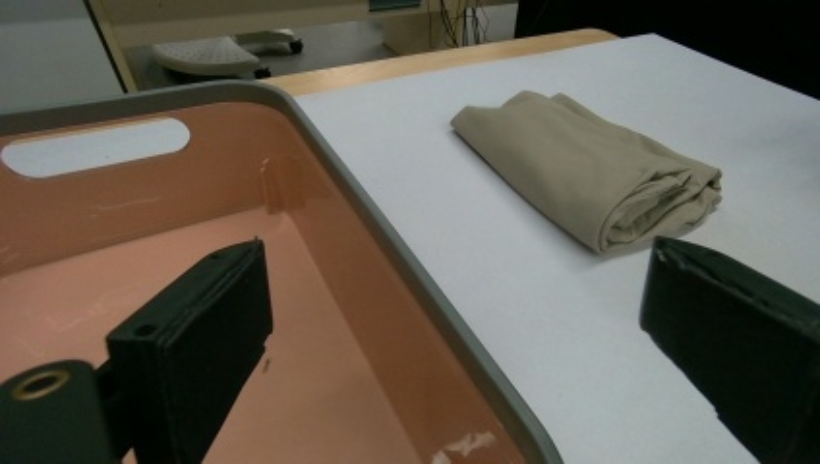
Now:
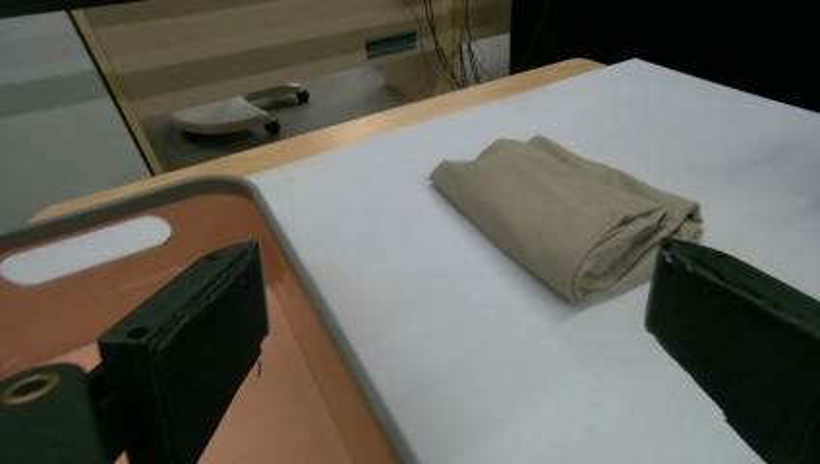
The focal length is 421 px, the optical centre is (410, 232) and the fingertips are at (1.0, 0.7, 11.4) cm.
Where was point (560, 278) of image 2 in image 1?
[587, 227]
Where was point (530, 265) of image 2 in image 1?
[554, 214]
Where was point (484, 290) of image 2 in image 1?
[506, 235]
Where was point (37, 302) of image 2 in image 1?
[42, 196]
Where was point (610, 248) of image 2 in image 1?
[640, 201]
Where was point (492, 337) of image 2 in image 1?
[516, 279]
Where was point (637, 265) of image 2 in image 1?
[660, 223]
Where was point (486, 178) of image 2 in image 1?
[513, 126]
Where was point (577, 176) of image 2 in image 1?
[601, 134]
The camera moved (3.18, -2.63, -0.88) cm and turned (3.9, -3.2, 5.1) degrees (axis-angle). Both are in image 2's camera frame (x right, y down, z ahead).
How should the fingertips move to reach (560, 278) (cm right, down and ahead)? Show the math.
Same point in image 1: (587, 227)
Lens distortion: small
Without the rotation = (587, 227) rotated by (-3.9, 3.2, -5.1) degrees = (615, 239)
Shift in x = 615 - 560 = 55 px
Pixels from centre = 615 - 410 = 205 px
Depth = (focal length * move right - pixels from centre * move ahead) / shift = (421 * 3.18 - 205 * (-0.88)) / 55 = (1338.78 - (-180.4)) / 55 = 1519.18 / 55 = 27.6 cm
Right of the camera = (x - centre x) * depth / focal length = (560 - 410) * 27.6 / 421 = 9.8 cm
Down from the camera = (y - centre y) * depth / focal length = (278 - 232) * 27.6 / 421 = 3.0 cm
From the fingertips = (right, down, depth) - fingertips = (9.8, 3.0, 27.6) - (1.0, 0.7, 11.4) = (8.8, 2.3, 16.2) cm
Between the fingers? no
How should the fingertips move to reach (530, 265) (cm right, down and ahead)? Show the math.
Same point in image 1: (554, 214)
Lens distortion: small
Without the rotation = (554, 214) rotated by (-3.9, 3.2, -5.1) degrees = (580, 229)
Shift in x = 580 - 530 = 50 px
Pixels from centre = 580 - 410 = 170 px
Depth = (focal length * move right - pixels from centre * move ahead) / shift = (421 * 3.18 - 170 * (-0.88)) / 50 = (1338.78 - (-149.6)) / 50 = 1488.38 / 50 = 29.8 cm
Right of the camera = (x - centre x) * depth / focal length = (530 - 410) * 29.8 / 421 = 8.5 cm
Down from the camera = (y - centre y) * depth / focal length = (265 - 232) * 29.8 / 421 = 2.3 cm
From the fingertips = (right, down, depth) - fingertips = (8.5, 2.3, 29.8) - (1.0, 0.7, 11.4) = (7.5, 1.6, 18.4) cm
Between the fingers? no
